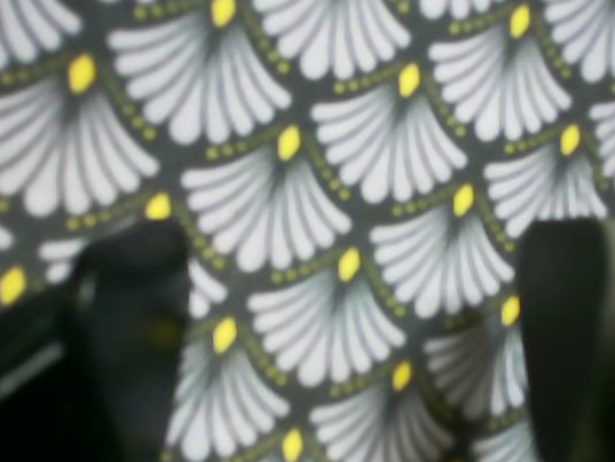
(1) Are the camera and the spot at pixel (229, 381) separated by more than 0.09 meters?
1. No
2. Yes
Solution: 2.
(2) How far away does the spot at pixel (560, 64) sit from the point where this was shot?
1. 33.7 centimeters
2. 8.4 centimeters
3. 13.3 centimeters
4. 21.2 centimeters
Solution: 3.
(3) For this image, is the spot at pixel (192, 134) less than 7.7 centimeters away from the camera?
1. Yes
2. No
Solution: 2.
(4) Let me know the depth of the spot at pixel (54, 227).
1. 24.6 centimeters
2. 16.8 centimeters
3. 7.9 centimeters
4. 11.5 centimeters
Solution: 4.
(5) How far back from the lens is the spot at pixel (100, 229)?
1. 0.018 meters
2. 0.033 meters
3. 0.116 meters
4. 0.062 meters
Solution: 3.
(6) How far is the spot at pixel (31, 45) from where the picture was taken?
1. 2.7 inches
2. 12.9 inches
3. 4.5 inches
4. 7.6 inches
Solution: 3.
